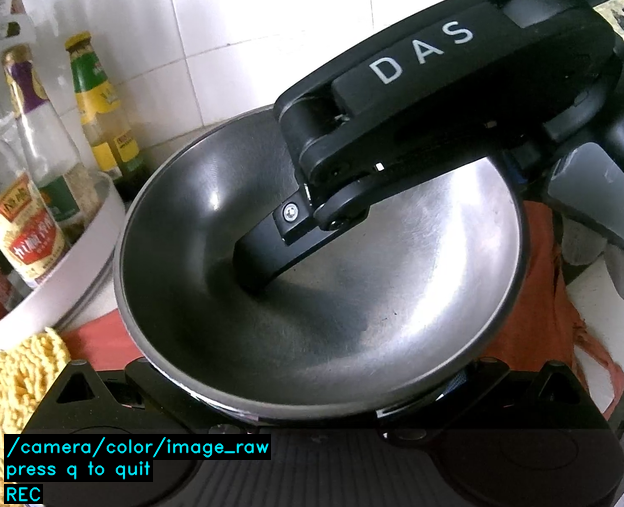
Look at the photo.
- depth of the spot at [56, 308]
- 9.1 inches, roughly.
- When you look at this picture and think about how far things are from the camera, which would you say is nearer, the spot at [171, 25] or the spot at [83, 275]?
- The spot at [83, 275], I think.
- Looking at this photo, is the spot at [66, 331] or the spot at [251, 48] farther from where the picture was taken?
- The spot at [251, 48] is deeper.
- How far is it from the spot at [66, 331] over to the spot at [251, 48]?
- The distance is about 18.7 inches.
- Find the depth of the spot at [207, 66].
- Somewhere near 16.3 inches.
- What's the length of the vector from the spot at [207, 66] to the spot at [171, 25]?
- Approximately 3.9 inches.
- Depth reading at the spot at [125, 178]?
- Roughly 15.2 inches from the viewpoint.
